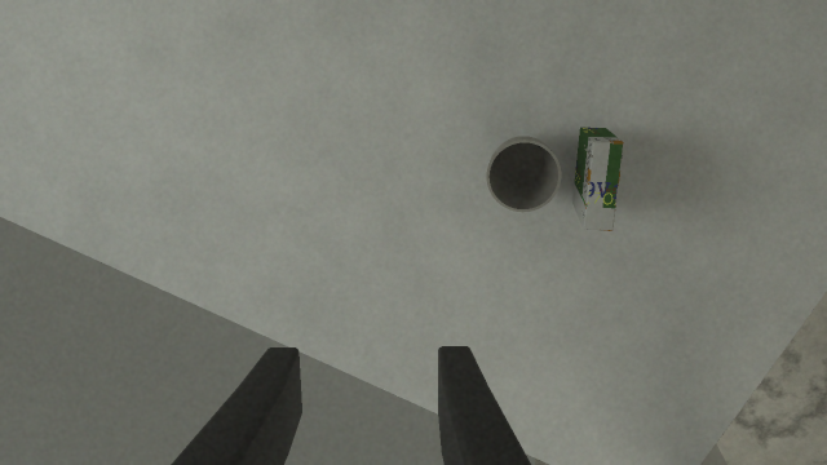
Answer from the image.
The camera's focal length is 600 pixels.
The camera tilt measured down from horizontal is 71°.
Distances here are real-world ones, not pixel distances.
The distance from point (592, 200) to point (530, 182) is 0.08 meters.
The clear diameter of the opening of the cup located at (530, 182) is 0.05 meters.
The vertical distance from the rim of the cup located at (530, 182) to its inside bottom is 0.05 meters.
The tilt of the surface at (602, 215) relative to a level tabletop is 0°.
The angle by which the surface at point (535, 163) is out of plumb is 90°.
